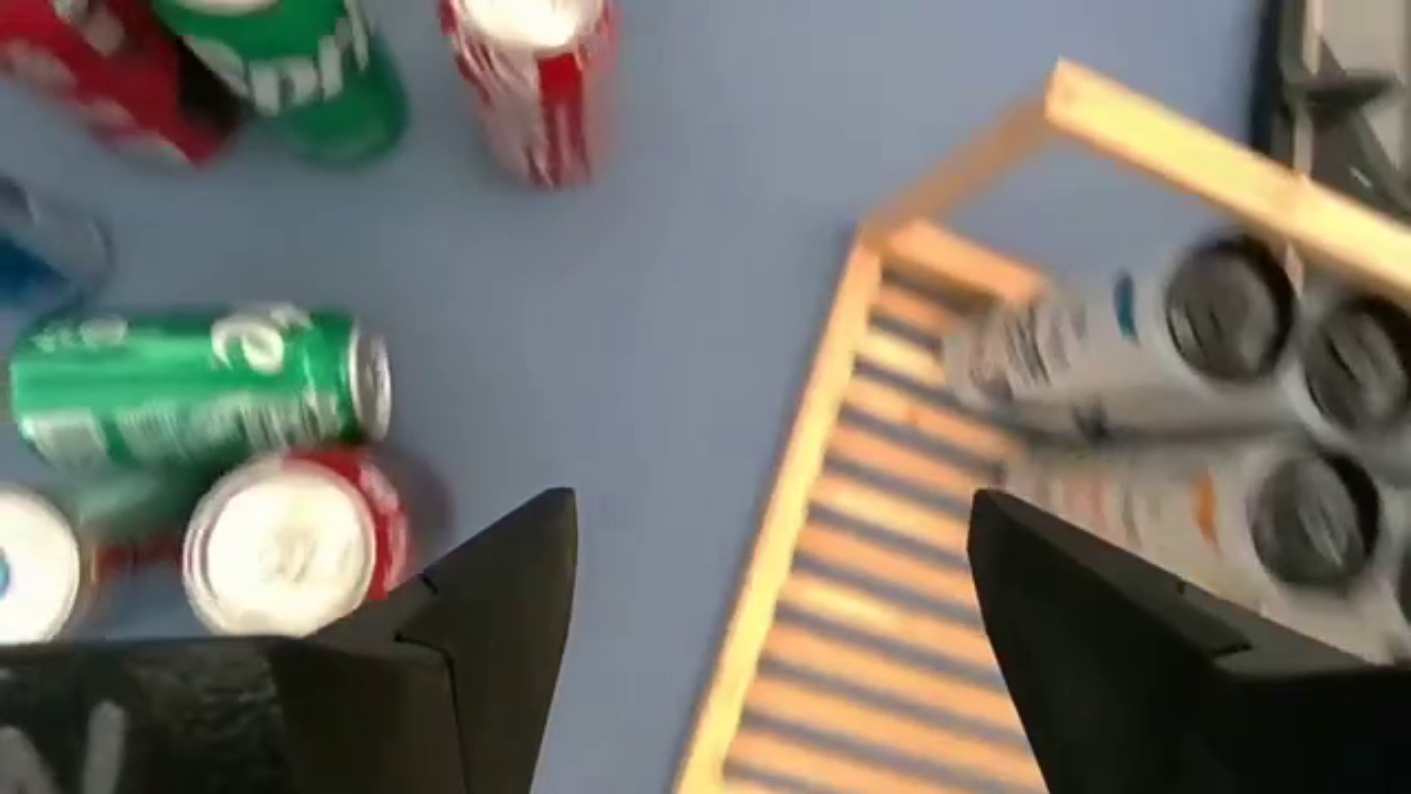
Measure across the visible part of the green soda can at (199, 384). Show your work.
Physical size ≈ 5.8 cm
Opposite edges: (195, 311), (204, 463)
Size in the image = sqrt((204 - 195)^2 + (463 - 311)^2) = 152 px
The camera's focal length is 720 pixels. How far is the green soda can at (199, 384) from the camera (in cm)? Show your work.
Depth = focal length * physical size / size in the image = 720 * 5.8 / 152 = 27.5 cm
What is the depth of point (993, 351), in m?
0.338
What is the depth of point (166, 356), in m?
0.259
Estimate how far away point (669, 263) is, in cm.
37.0
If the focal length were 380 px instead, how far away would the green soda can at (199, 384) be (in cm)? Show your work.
Depth = focal length * physical size / size in the image = 380 * 5.8 / 152 = 14.5 cm
